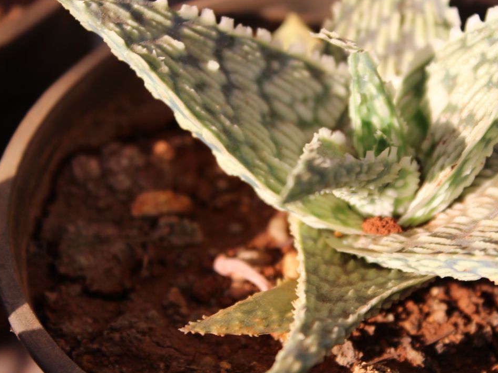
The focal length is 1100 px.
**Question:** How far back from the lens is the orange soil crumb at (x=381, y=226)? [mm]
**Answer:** 186 mm

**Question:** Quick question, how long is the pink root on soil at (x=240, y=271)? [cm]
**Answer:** 1.2 cm

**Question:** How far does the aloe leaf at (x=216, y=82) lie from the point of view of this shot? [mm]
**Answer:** 180 mm

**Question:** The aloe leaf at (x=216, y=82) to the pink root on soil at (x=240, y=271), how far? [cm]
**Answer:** 4.1 cm

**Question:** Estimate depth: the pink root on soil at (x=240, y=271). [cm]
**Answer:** 20.4 cm

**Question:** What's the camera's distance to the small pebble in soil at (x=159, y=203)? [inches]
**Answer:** 8.5 in

